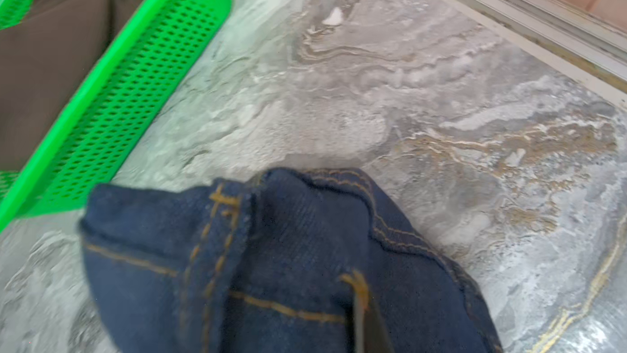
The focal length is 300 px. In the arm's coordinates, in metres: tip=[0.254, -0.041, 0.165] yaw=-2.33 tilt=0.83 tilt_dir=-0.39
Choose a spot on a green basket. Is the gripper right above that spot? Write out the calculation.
Green basket: at (152, 55)
Spot straight below the gripper: (408, 258)
Error right in the image ~ -0.228 m
Error up in the image ~ 0.175 m
Image right, in the arm's axes = (cos(yaw), sin(yaw)) = (cos(-2.33), sin(-2.33)) = (-0.688, -0.725)
Image up, in the arm's axes = (-sin(yaw), cos(yaw)) = (0.725, -0.688)
Move = error right * image right + error up * image up = -0.228 * (-0.688, -0.725) + 0.175 * (0.725, -0.688) = (0.284, 0.045) m
Target = tip + move = (0.254, -0.041) + (0.284, 0.045) = (0.538, 0.004) m
Distance to move = sqrt(0.284**2 + 0.045**2) = 0.288 m
Lined up (within 0.02 m)? 0.288 >= 0.02, so no
